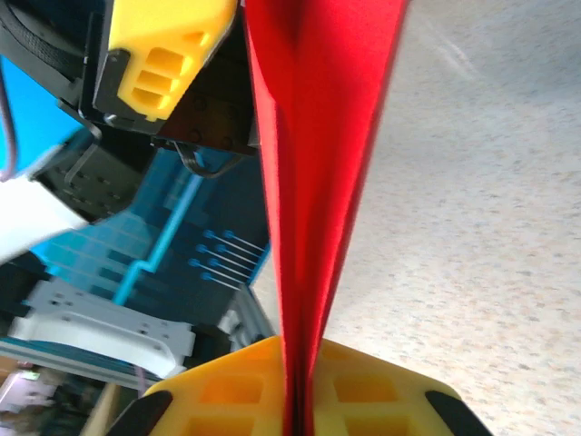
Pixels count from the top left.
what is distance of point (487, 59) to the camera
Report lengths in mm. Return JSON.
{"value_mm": 450}
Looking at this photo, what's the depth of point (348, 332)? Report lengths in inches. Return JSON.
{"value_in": 17.6}
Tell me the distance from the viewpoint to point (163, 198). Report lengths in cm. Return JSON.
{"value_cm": 75.2}
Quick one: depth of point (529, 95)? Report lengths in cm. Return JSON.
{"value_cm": 36.9}
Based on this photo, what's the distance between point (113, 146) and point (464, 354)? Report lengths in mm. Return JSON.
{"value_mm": 322}
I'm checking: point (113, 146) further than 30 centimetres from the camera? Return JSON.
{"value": false}
